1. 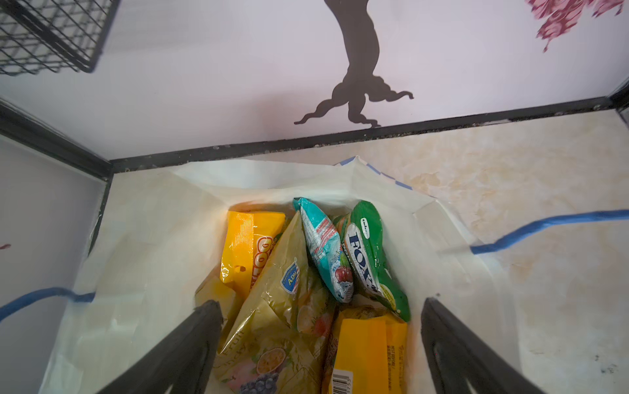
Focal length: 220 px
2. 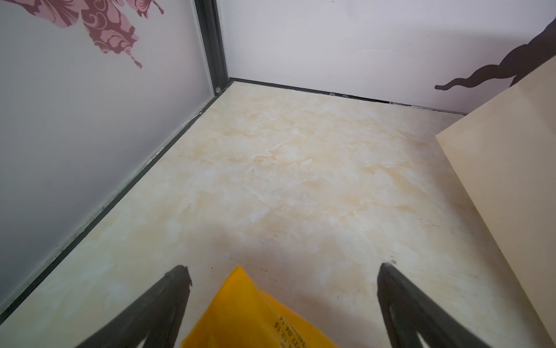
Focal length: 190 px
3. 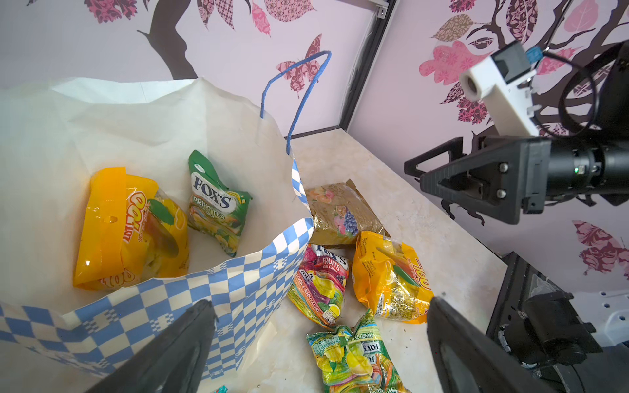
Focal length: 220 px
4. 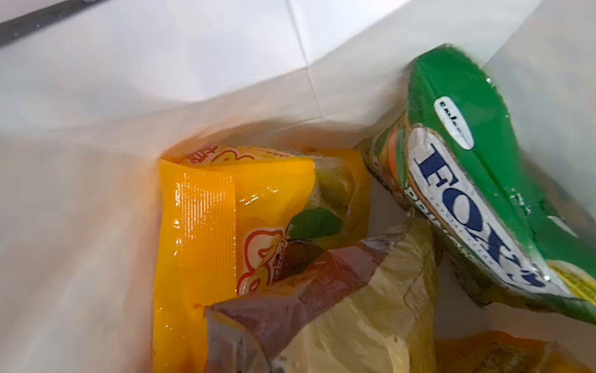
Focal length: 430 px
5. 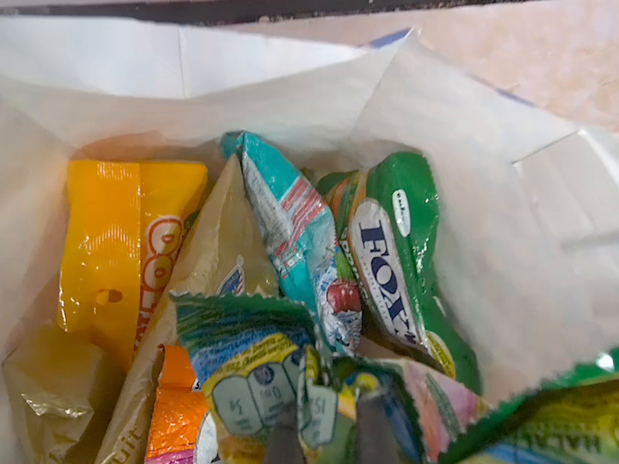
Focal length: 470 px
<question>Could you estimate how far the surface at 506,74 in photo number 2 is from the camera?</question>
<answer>It's about 347 mm away.</answer>
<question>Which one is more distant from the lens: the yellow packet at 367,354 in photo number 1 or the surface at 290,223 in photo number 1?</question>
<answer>The surface at 290,223 in photo number 1 is deeper.</answer>
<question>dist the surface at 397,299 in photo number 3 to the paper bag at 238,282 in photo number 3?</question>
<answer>I get 331 mm.</answer>
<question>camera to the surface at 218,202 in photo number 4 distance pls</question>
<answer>It's 174 mm away.</answer>
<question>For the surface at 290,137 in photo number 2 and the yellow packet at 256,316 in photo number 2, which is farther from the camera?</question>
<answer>The surface at 290,137 in photo number 2.</answer>
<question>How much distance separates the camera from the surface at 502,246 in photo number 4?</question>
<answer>I'd say 188 mm.</answer>
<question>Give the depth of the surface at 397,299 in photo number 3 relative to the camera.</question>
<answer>It's roughly 391 mm from the lens.</answer>
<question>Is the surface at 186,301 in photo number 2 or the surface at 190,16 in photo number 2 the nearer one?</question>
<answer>Pretty sure it's the surface at 186,301 in photo number 2.</answer>
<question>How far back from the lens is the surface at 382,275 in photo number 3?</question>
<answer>Somewhere near 396 mm.</answer>
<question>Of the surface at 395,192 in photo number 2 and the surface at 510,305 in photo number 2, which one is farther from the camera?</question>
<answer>That would be the surface at 395,192 in photo number 2.</answer>
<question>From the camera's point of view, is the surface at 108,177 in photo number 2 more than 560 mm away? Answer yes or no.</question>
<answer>no</answer>
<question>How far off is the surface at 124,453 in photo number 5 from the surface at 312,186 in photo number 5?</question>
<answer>178 mm</answer>
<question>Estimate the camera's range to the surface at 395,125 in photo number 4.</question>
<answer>219 mm.</answer>
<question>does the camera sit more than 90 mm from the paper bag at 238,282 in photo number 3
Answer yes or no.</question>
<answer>yes</answer>
